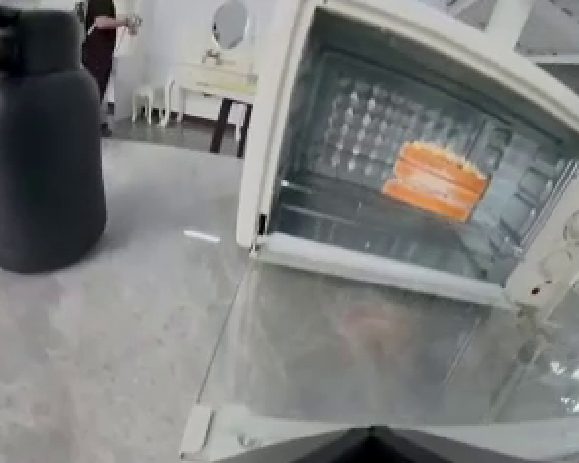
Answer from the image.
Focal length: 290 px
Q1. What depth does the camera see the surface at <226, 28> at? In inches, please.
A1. 127.6

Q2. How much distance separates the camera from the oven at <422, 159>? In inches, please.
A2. 12.0

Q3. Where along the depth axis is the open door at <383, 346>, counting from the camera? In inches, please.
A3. 9.8

